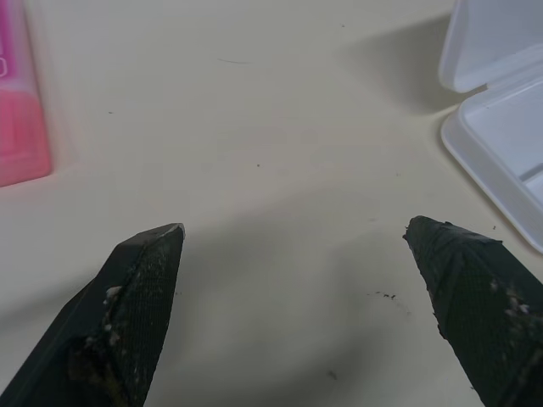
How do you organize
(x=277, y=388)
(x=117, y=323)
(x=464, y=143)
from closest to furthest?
(x=117, y=323) < (x=277, y=388) < (x=464, y=143)

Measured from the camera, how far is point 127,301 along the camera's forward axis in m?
0.064

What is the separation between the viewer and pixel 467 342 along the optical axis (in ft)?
0.241

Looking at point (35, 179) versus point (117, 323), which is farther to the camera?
point (35, 179)

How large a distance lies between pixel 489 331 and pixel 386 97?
138mm

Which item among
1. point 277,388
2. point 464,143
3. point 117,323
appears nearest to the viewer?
point 117,323

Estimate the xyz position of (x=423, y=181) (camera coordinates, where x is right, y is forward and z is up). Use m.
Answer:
(0.071, 0.155, 0.011)

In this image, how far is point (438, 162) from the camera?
161 millimetres

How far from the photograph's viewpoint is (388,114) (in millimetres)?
171

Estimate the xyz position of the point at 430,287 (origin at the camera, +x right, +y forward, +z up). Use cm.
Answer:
(4.2, 8.8, -2.2)

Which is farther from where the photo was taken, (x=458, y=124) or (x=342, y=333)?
(x=458, y=124)

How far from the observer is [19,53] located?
147mm

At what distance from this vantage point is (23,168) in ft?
0.428

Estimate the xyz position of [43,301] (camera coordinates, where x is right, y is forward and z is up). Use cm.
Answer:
(-7.9, 11.5, -3.4)

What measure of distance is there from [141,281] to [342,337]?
0.078m

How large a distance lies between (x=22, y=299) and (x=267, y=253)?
8.8cm

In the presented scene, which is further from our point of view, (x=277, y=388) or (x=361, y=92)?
(x=361, y=92)

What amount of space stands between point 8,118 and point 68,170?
0.091ft

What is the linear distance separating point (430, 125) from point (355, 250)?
0.083 metres

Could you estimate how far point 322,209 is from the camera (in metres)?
0.143

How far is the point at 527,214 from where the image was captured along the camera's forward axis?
0.145 meters

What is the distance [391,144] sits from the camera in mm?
163

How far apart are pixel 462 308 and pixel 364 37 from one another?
17.2 centimetres
